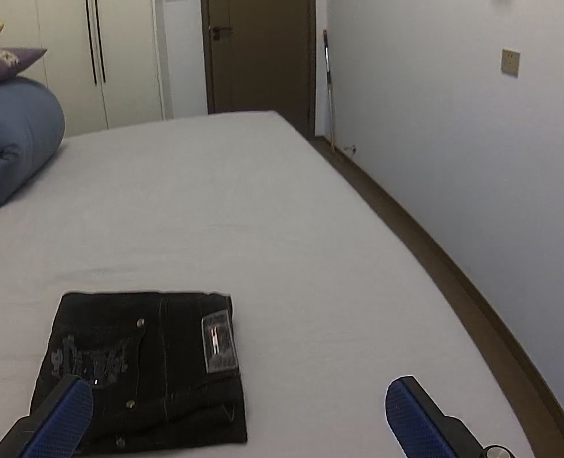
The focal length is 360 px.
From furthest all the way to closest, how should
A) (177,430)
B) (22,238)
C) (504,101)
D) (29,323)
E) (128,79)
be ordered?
1. (128,79)
2. (504,101)
3. (22,238)
4. (29,323)
5. (177,430)

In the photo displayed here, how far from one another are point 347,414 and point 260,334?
14.1 cm

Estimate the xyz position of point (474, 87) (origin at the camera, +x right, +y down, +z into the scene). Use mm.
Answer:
(797, -606, 1248)

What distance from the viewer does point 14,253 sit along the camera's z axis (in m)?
0.561

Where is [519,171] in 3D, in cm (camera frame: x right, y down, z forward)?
(87.2, -24.2, 110.2)

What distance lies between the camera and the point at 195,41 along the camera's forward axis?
240.1 cm

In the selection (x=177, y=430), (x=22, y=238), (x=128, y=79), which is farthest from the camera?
(x=128, y=79)

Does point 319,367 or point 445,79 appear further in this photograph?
point 445,79

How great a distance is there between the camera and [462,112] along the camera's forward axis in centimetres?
135.6

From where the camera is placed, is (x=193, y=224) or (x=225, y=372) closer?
(x=225, y=372)

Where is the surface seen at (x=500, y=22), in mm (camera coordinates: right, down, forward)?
(844, -814, 1011)

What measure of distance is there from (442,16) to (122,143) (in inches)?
58.44

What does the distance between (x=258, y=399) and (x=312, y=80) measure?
275.9cm

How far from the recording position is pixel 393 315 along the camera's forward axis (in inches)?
16.46

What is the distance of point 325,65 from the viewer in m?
2.602

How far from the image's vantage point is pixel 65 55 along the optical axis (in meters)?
1.912

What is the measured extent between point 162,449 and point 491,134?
1.456 meters

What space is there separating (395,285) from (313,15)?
2653 millimetres

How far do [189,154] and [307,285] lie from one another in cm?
67.2

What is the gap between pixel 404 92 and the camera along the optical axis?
5.710ft

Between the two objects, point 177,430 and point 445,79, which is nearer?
point 177,430

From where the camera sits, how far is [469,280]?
56.26 inches

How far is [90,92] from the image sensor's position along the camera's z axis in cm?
208.9
